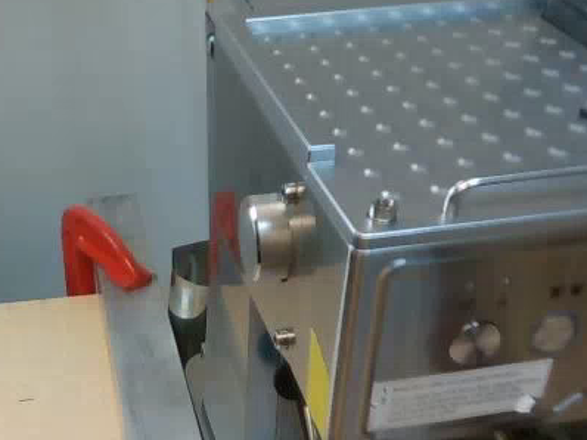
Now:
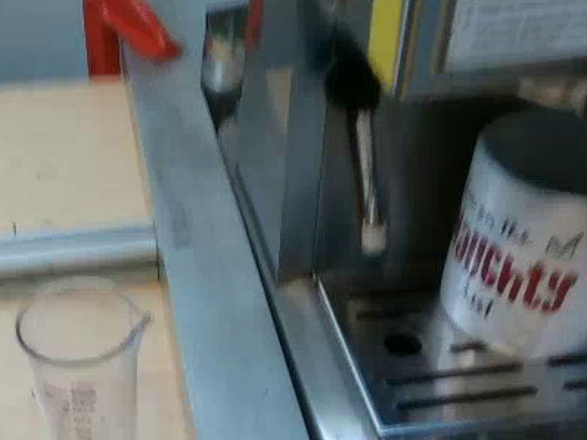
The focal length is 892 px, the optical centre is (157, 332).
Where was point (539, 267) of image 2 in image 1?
out of view
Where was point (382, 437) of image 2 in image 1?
out of view
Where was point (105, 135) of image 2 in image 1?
[83, 358]
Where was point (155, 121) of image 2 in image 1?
[129, 357]
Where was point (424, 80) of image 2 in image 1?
[351, 438]
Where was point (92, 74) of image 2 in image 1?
[70, 295]
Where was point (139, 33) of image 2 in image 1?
[112, 262]
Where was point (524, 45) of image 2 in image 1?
[429, 417]
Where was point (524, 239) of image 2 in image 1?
out of view
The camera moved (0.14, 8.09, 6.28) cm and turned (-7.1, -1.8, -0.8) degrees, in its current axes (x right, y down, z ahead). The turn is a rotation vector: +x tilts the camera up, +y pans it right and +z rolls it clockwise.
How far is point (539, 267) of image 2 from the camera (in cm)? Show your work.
Match in image 1: out of view, so can't triangulate
Depth by eye ~ 39.4 cm
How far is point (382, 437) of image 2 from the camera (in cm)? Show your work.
Match in image 1: out of view, so can't triangulate
Depth by eye ~ 40.1 cm
